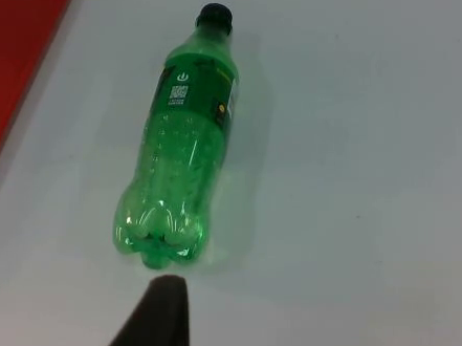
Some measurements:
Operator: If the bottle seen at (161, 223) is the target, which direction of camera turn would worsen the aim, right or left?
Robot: right
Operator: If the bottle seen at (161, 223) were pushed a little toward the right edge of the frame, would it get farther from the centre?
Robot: no
